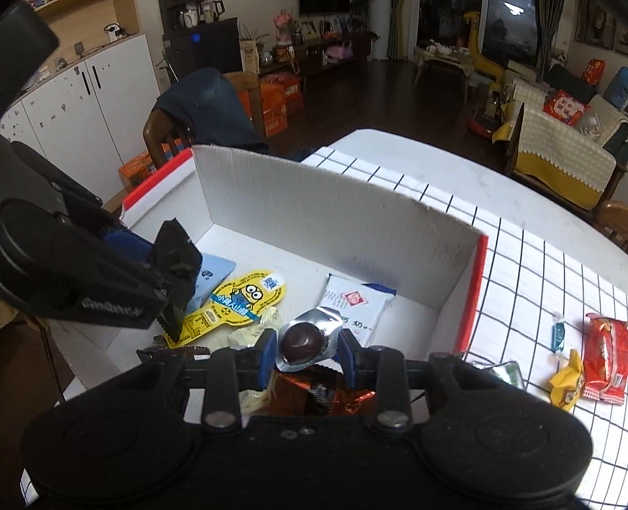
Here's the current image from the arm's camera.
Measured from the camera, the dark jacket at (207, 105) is 24.6 inches away.
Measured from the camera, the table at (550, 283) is 10.4 inches away.
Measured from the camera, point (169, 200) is 10.0 inches away.
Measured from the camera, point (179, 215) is 10.9 inches away.
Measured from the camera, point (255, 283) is 10.4 inches away.
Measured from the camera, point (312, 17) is 94.6 inches away.
